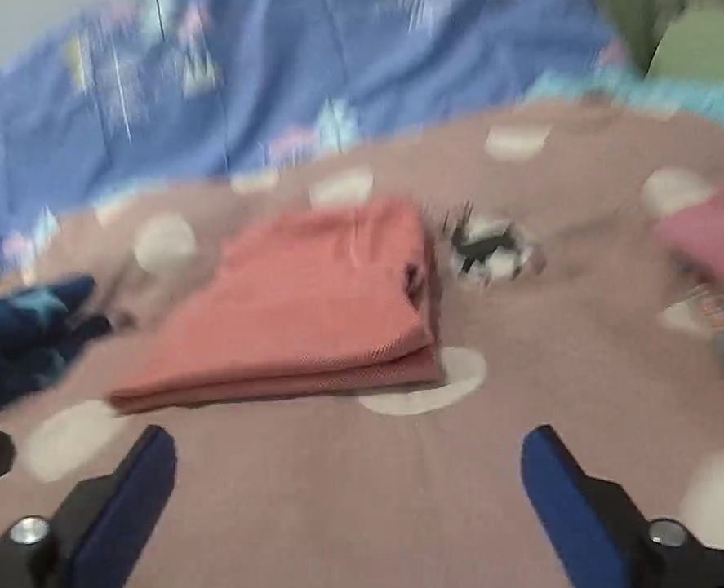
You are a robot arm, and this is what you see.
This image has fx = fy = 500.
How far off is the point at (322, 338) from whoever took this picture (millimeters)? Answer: The depth is 271 millimeters.
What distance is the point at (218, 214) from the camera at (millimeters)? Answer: Roughly 539 millimeters.
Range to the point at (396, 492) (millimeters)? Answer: Around 184 millimeters.
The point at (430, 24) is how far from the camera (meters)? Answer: Maybe 0.81 meters.
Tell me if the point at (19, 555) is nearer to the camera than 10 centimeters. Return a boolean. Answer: true
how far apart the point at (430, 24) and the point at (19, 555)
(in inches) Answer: 37 inches or so.
